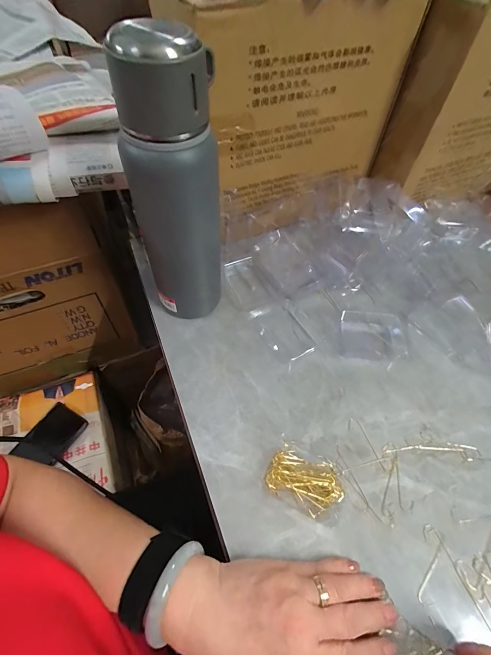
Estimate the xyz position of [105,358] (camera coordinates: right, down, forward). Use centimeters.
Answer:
(-31.7, 7.0, 72.5)

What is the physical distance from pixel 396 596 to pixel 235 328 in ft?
0.998

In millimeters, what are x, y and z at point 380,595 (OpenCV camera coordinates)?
(112, 222, 264)

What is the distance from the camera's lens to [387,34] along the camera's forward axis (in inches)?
14.34

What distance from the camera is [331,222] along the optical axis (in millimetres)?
448

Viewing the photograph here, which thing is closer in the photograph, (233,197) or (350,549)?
(350,549)

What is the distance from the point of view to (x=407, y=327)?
0.421 metres

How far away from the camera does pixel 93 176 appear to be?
330 millimetres

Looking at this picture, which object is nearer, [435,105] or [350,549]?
[350,549]

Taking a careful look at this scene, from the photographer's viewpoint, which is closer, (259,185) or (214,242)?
(214,242)

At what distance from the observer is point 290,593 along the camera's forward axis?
0.240 metres

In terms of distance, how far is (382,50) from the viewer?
376mm

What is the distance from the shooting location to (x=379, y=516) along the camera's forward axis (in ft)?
0.988

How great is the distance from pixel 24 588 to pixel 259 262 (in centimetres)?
40.7

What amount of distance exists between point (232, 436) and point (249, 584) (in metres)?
0.125

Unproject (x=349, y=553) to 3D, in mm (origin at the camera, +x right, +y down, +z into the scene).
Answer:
(92, 199, 282)

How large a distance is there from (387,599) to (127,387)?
2.393 ft

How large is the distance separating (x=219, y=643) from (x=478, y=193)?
72.8 cm

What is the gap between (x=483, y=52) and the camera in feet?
1.172

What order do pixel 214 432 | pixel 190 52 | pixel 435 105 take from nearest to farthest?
pixel 190 52
pixel 214 432
pixel 435 105

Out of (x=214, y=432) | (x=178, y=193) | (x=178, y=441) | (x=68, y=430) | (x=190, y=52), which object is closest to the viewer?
(x=190, y=52)

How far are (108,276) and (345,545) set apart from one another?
1.623 ft

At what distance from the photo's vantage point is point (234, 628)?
0.744 ft
